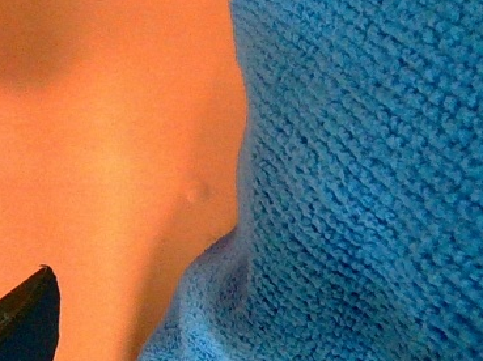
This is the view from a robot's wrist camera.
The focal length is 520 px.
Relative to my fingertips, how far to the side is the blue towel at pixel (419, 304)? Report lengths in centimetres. right 1.6
